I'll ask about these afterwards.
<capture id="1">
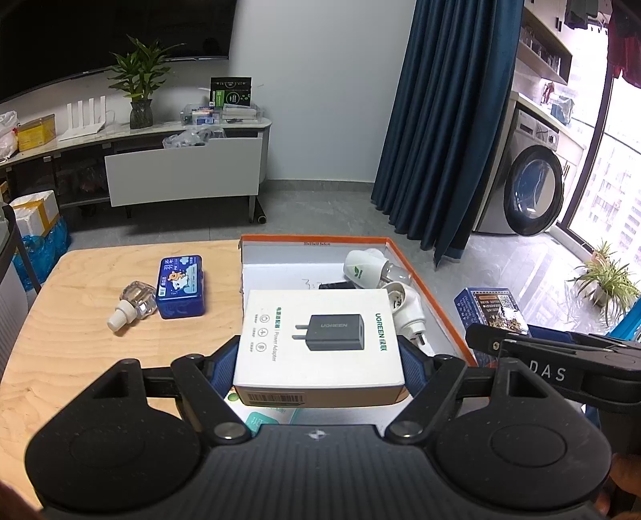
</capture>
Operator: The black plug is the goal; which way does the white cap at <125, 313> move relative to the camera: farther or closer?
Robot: Closer.
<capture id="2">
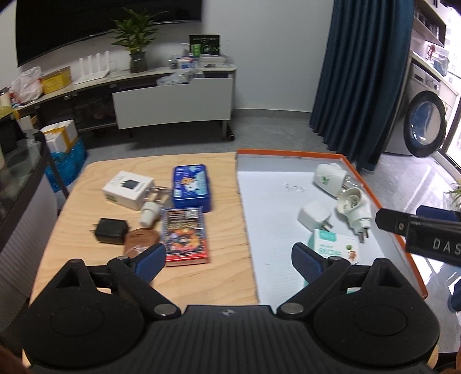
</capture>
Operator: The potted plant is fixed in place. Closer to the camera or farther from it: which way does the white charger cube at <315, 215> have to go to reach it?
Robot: Farther.
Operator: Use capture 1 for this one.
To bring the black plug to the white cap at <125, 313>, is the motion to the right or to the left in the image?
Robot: Left.
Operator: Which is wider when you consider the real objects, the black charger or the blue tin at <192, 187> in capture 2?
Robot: The blue tin.
